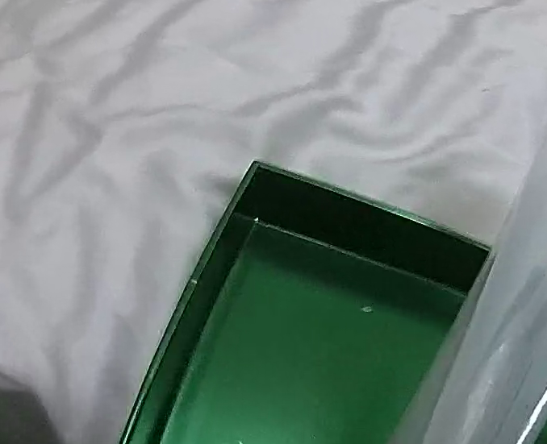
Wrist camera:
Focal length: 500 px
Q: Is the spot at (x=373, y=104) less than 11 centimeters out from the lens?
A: Nope.
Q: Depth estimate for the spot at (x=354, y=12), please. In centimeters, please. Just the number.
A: 27.8
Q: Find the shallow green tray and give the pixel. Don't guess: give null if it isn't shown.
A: (x=290, y=363)
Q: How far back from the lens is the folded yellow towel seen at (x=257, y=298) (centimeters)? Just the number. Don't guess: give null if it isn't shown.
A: null
